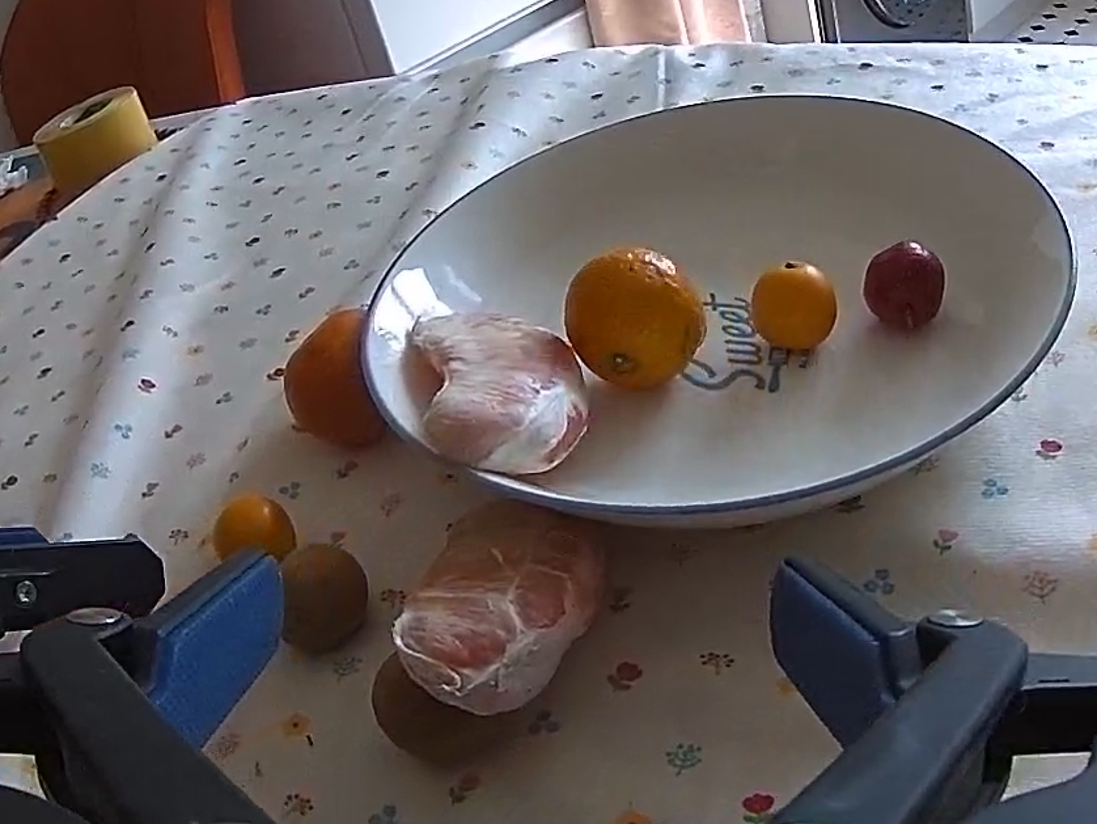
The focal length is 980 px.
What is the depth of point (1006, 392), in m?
0.194
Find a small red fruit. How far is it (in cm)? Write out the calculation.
Position in the image: (903, 279)
Edges: (896, 326), (913, 242)
Apparent size = sqrt((913 - 896)**2 + (326 - 242)**2) = 86 px
Physical size ~ 2.4 cm
Distance from the camera = focal length * physical size / apparent size = 980 * 2.4 / 86 = 27.3 cm
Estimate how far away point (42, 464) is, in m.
0.343
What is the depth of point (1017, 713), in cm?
7.9
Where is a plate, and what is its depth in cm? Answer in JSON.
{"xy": [729, 185], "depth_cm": 34.3}
